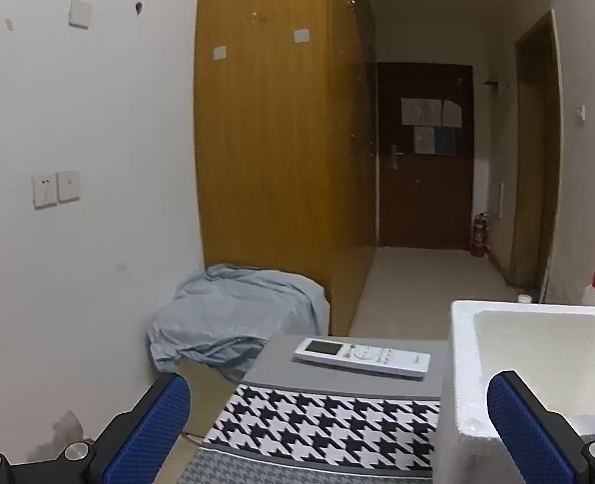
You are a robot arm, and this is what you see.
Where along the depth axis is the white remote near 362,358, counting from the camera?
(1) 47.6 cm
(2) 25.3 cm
1
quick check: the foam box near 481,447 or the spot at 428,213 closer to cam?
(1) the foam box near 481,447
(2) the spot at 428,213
1
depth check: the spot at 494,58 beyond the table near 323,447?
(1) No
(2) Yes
2
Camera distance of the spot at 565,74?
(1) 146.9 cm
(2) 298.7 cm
1
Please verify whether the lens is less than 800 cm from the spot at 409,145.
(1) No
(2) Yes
2
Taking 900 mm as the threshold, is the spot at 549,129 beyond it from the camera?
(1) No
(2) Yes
2
